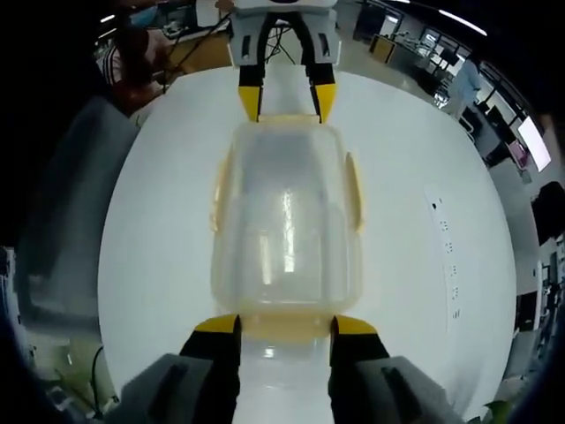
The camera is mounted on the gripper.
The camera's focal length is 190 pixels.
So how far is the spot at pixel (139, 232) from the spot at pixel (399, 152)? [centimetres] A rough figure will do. Best guess: 48 cm.
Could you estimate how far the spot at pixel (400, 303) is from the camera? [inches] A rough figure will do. Depth: 8 in.
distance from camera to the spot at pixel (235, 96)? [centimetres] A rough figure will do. Its depth is about 32 cm.
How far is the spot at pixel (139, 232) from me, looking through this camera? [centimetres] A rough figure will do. Estimated at 21 cm.
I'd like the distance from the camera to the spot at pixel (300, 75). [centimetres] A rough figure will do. Depth: 38 cm.
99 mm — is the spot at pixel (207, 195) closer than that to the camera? no
